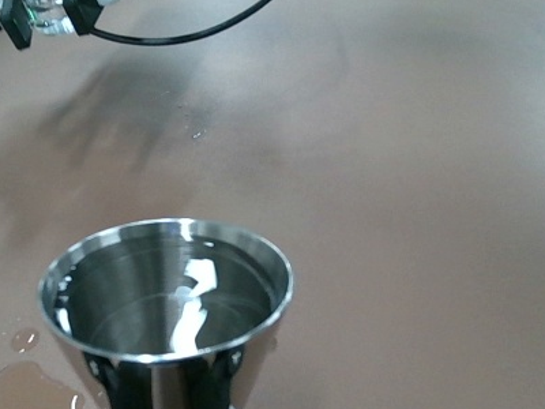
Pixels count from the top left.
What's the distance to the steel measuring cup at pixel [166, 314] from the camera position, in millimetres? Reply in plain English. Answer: Close to 116 millimeters.
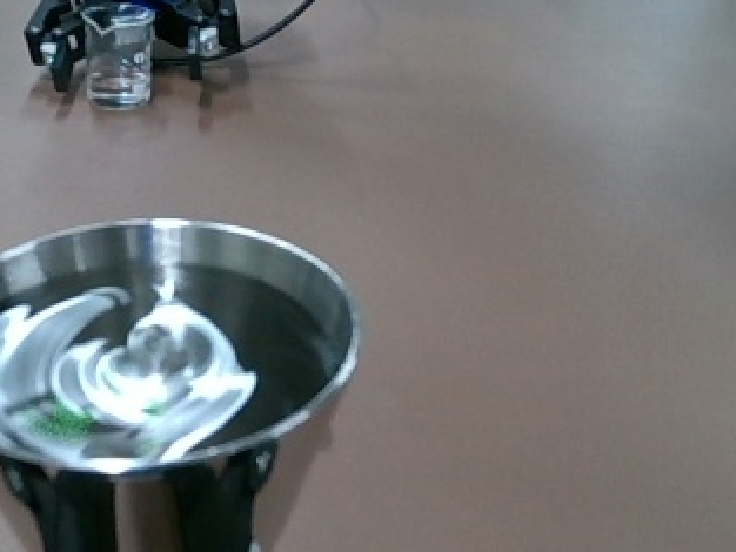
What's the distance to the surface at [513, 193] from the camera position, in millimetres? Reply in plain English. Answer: Close to 566 millimeters.
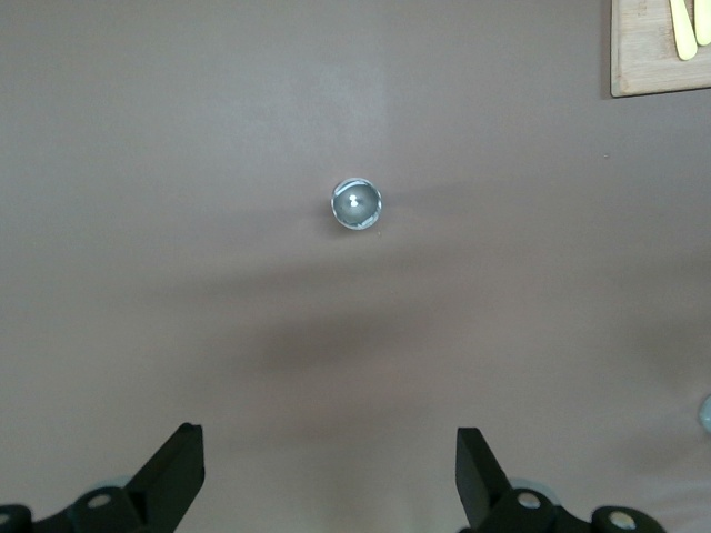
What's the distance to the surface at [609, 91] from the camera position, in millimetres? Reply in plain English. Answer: Close to 522 millimeters.
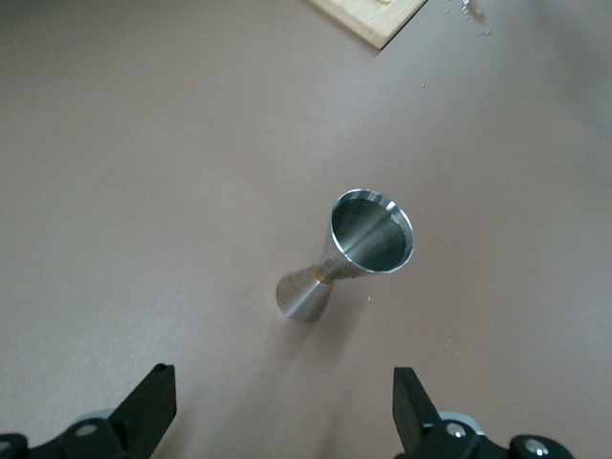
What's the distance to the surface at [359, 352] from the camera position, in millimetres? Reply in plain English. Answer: Close to 276 millimeters.
